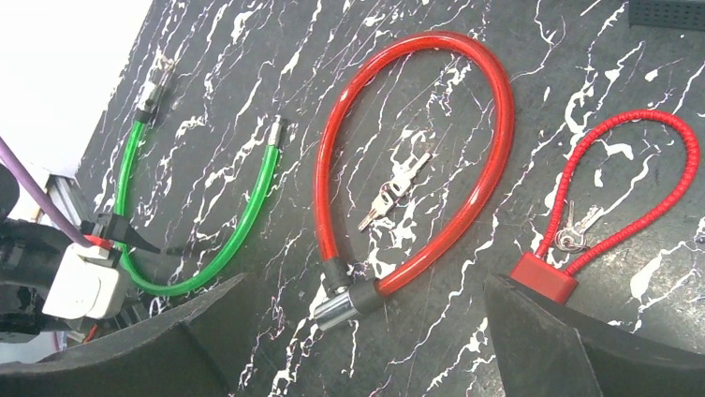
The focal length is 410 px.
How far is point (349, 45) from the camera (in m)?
0.38
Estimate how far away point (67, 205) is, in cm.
68.6
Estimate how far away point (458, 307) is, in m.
0.28
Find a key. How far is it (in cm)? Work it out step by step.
Location: (382, 203)
Endpoints: (365, 228), (389, 194)
Size in the image = √((389 - 365)² + (228 - 194)²) = 42 px
Physical size ≈ 3.4 cm
Depth = focal length × physical size / size in the image = 410 × 3.4 / 42 = 33.2 cm
